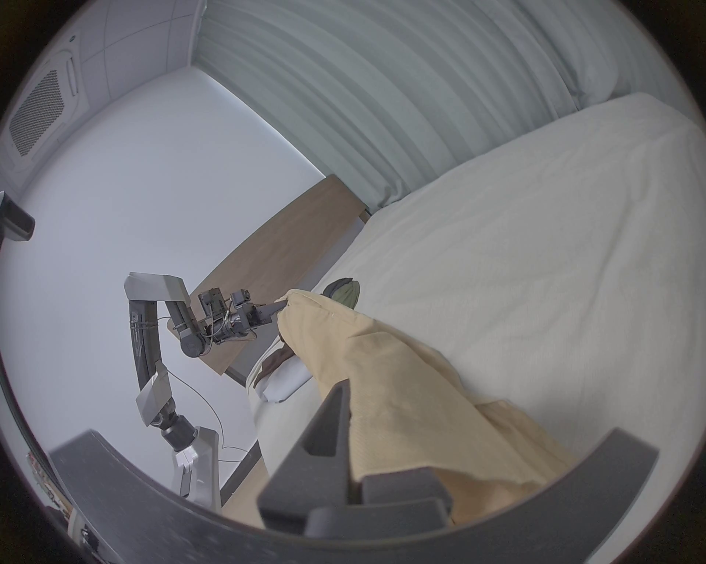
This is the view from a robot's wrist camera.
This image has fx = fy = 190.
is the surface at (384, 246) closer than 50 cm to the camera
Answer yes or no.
no
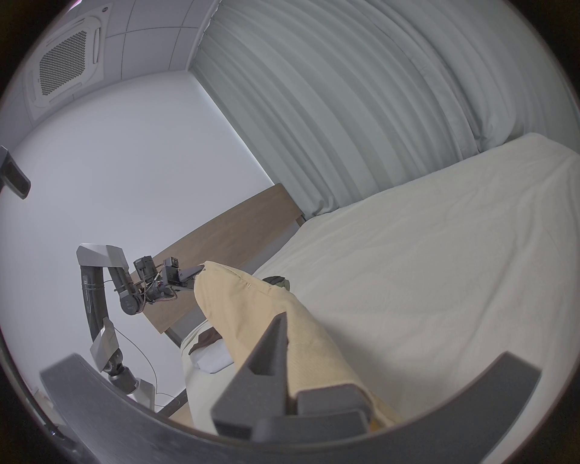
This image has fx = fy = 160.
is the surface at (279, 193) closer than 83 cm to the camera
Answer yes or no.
no
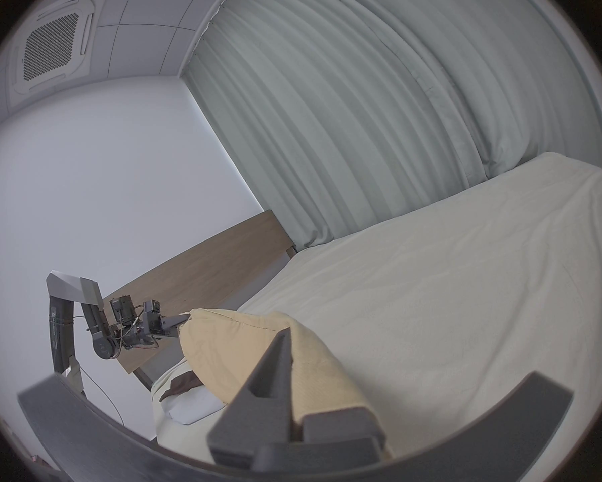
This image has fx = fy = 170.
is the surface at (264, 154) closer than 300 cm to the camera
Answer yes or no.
yes
